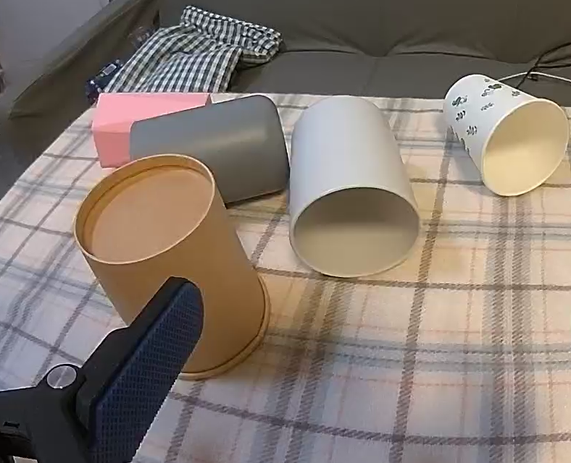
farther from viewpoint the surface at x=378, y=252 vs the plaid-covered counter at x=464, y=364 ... The surface at x=378, y=252
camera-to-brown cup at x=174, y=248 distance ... 182 mm
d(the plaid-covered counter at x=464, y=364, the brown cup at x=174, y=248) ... 148 mm
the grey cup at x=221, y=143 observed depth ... 280 mm
